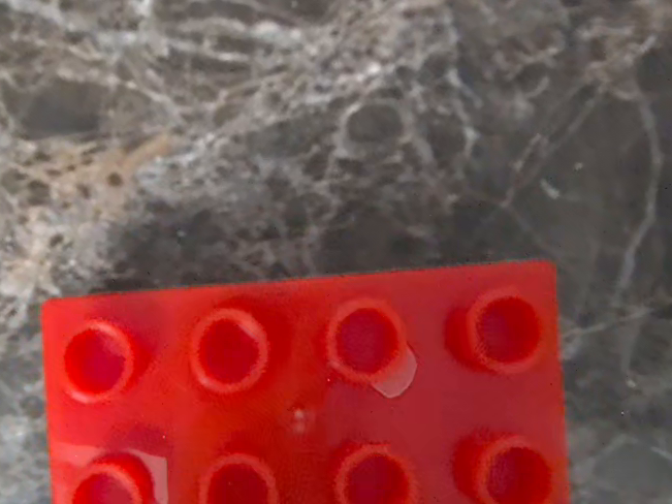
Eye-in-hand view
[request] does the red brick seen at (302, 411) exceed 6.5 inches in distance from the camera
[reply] no
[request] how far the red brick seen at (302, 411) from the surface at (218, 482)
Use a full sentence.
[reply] The direct distance between the red brick seen at (302, 411) and the surface at (218, 482) works out to 0.5 inches.
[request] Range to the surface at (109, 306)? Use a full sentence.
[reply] Along the camera's viewing axis, the surface at (109, 306) is 3.3 inches out.
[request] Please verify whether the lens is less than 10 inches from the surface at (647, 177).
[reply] yes
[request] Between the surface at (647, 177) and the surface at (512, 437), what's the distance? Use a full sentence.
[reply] The direct distance between the surface at (647, 177) and the surface at (512, 437) works out to 1.9 inches.
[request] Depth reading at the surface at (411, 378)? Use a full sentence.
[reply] The estimated depth of the surface at (411, 378) from the camera is 3.4 inches.
